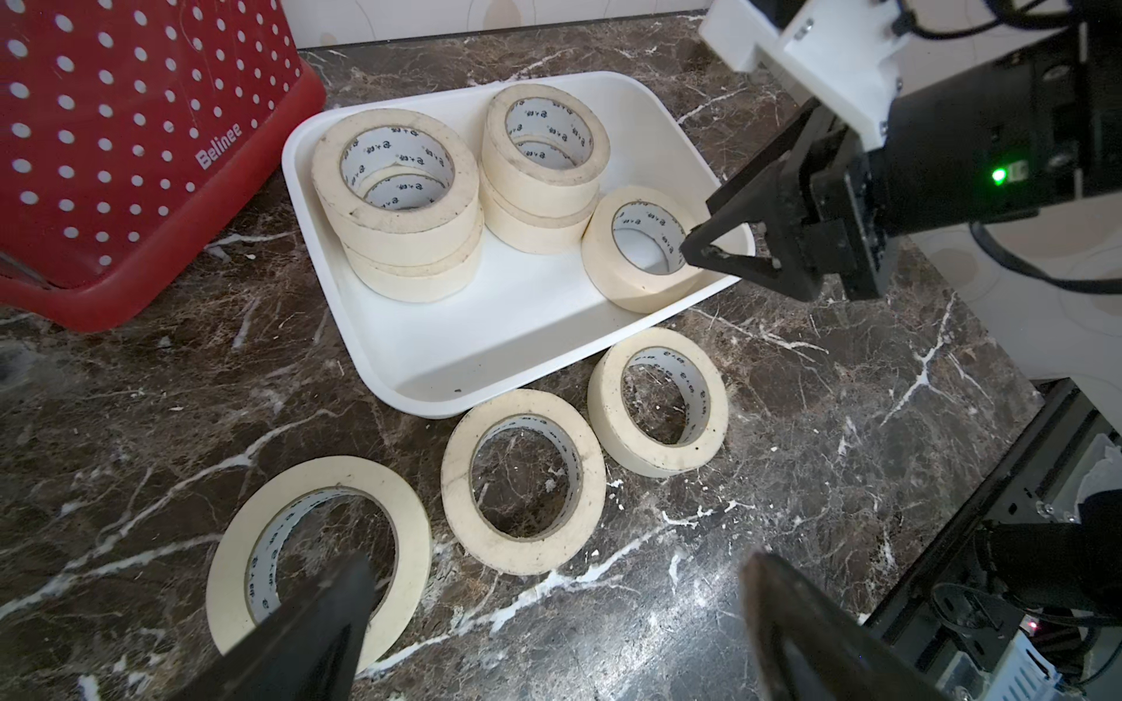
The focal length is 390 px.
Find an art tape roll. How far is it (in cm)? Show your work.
Location: (532, 410)
Edge pixels: (448, 520), (598, 445)
Apparent span = sqrt((598 - 448)^2 + (520 - 445)^2) = 168 px
True span ≈ 11.4 cm
Distance = focal length * true span / apparent span = 390 * 11.4 / 168 = 26.5 cm
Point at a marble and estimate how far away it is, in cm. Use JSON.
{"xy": [158, 415], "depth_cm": 26.6}
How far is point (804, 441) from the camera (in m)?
0.381
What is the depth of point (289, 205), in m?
0.347
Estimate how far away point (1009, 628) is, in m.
0.345
